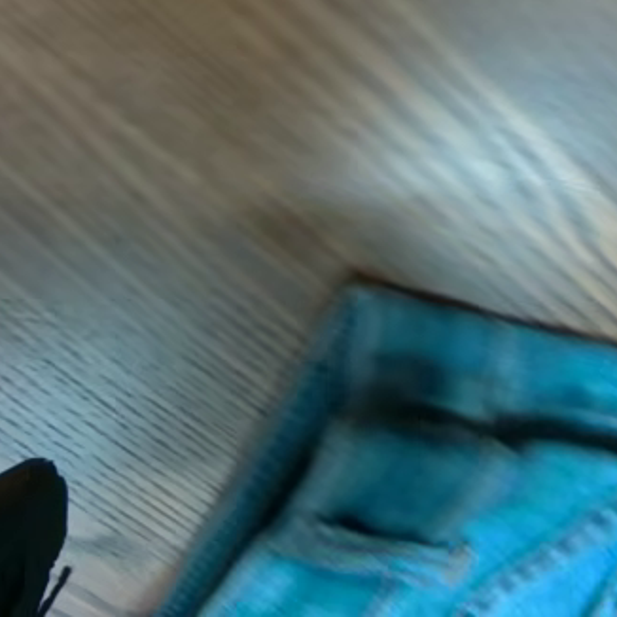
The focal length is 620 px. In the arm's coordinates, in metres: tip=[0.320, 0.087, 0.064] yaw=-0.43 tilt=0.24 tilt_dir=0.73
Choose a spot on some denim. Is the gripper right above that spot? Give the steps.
Denim: at (474, 440)
Spot straight below the gripper: (331, 339)
Gap right in the picture ≈ 0.041 m
Gap up in the picture ≈ -0.032 m
Picture right, in the arm's axes = (cos(yaw), sin(yaw)) = (cos(-0.43), sin(-0.43)) = (0.909, -0.417)
Picture up, in the arm's axes = (-sin(yaw), cos(yaw)) = (0.417, 0.909)
Move = gap right * picture right + gap up * picture up = 0.041 * (0.909, -0.417) + (-0.032) * (0.417, 0.909) = (0.024, -0.046) m
Goal = tip + move = (0.320, 0.087) + (0.024, -0.046) = (0.344, 0.041) m
Distance to move = sqrt(0.024^2 + (-0.046)^2) = 0.052 m
Lined up (within 0.02 m)? 0.052 >= 0.02, so no
